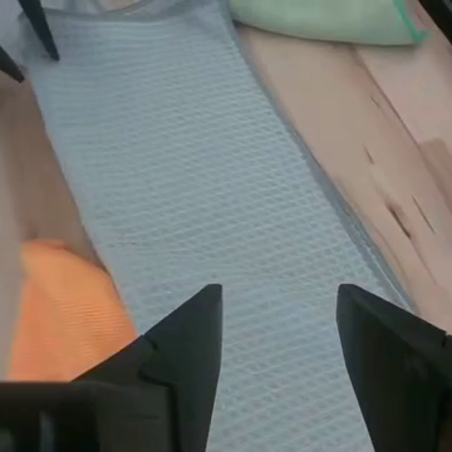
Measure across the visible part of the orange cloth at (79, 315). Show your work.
True size ≈ 6.7 cm
Edge pixels: (19, 309), (130, 321)
Size in pixels = sqrt((130 - 19)^2 + (321 - 309)^2) = 112 px
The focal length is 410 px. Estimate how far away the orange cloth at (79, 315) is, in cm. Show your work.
Distance = focal length * true size / size in pixels = 410 * 6.7 / 112 = 24.5 cm
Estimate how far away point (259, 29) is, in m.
0.364
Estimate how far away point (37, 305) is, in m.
0.246
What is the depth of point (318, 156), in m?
0.316
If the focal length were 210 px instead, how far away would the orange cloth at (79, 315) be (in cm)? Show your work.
Distance = focal length * true size / size in pixels = 210 * 6.7 / 112 = 12.6 cm
